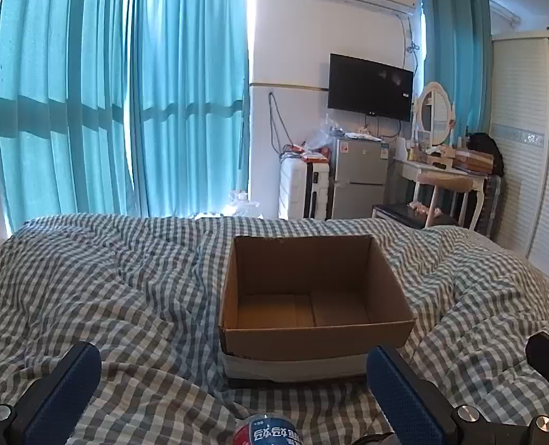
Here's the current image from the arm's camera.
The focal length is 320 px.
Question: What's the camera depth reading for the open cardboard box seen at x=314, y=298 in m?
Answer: 0.512 m.

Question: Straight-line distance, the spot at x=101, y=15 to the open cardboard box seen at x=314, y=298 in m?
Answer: 1.934 m.

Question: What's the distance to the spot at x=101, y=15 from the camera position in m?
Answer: 1.405 m.

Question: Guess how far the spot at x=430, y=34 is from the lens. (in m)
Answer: 2.231 m.

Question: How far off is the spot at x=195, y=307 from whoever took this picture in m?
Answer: 0.486 m.

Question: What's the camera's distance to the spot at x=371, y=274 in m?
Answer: 0.478 m.

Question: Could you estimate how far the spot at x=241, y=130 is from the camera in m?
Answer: 2.452 m.

